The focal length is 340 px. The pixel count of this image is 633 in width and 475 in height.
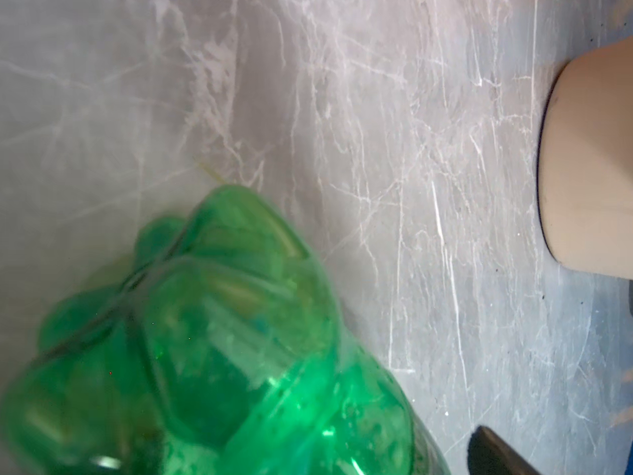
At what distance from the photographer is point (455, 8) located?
0.172 metres

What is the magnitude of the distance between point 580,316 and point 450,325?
225 millimetres

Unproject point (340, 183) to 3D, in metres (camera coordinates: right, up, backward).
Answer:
(0.009, 0.020, -0.134)

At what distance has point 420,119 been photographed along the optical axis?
162mm

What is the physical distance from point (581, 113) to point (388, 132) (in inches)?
6.20

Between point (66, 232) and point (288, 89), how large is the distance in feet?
0.257

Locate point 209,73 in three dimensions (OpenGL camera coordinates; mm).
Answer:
(-32, 45, -103)

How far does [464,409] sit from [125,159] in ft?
0.713

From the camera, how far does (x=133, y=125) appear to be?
9.1 cm

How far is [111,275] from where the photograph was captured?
0.090 m

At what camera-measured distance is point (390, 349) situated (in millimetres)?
159

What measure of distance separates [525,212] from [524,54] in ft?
0.311

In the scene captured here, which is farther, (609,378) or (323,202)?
(609,378)

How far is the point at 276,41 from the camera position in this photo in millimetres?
115

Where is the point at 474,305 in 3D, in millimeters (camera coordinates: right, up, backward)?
(96, -39, -202)

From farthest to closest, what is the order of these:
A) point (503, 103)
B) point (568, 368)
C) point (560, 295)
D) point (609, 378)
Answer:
point (609, 378)
point (568, 368)
point (560, 295)
point (503, 103)

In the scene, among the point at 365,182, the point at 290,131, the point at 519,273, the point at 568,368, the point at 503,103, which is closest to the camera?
the point at 290,131

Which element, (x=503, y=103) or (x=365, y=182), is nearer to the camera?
(x=365, y=182)

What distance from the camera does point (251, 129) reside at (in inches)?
4.39

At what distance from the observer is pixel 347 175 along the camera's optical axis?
0.136 meters

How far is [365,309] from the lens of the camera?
0.147m

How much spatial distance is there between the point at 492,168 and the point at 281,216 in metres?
0.149
